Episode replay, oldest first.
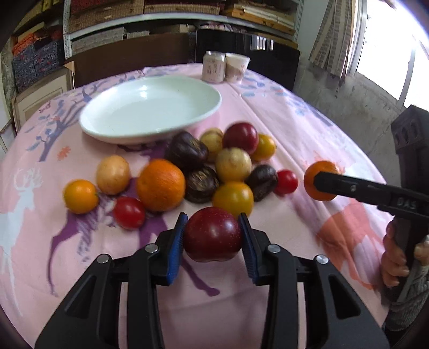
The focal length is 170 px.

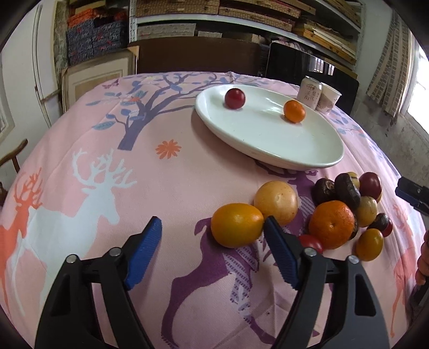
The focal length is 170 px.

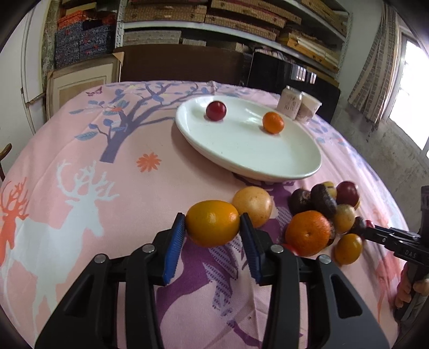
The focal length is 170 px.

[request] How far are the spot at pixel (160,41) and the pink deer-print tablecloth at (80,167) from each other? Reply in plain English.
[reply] A straight line from the spot at pixel (160,41) to the pink deer-print tablecloth at (80,167) would be 42.8in long.
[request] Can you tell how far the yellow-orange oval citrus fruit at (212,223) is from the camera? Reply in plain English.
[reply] The picture puts the yellow-orange oval citrus fruit at (212,223) at a depth of 4.1in.
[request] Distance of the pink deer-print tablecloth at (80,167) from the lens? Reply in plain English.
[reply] The estimated depth of the pink deer-print tablecloth at (80,167) from the camera is 6.6in.
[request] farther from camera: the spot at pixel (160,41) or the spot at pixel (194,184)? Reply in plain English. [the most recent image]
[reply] Comparing the spot at pixel (160,41) with the spot at pixel (194,184), the object at greater depth is the spot at pixel (160,41).
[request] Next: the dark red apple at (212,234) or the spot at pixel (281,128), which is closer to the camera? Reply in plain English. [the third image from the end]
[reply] In the comparison between the dark red apple at (212,234) and the spot at pixel (281,128), the closer to the camera is the dark red apple at (212,234).
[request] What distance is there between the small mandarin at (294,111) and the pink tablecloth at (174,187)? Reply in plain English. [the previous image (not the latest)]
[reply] Straight-line distance, the small mandarin at (294,111) to the pink tablecloth at (174,187): 9.9in.
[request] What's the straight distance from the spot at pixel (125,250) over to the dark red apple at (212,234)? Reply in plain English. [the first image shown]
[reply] distance from the spot at pixel (125,250) to the dark red apple at (212,234) is roughly 3.6in
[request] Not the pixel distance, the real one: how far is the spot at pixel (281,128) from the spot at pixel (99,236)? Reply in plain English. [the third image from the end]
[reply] The spot at pixel (281,128) and the spot at pixel (99,236) sit about 12.5in from each other.
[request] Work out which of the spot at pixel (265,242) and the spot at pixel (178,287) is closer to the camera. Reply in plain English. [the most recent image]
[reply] Of the spot at pixel (265,242) and the spot at pixel (178,287), the lower depth value goes to the spot at pixel (265,242).
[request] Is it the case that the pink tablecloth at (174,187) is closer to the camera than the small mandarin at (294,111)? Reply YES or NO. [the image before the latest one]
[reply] YES
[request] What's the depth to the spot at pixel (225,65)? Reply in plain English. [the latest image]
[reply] The depth at the spot at pixel (225,65) is 36.8in.
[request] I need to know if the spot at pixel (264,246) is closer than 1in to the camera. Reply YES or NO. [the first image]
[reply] NO
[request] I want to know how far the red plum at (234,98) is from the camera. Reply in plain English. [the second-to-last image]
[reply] The red plum at (234,98) has a depth from the camera of 10.5in.
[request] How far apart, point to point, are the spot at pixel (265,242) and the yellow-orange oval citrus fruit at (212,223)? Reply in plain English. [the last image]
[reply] In the real scene, the spot at pixel (265,242) and the yellow-orange oval citrus fruit at (212,223) are separated by 1.5in, point to point.
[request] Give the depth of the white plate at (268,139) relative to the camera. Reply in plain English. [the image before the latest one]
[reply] Seen from the camera, the white plate at (268,139) lies at a depth of 9.0in.
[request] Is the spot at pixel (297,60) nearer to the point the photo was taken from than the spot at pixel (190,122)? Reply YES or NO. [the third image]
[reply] NO
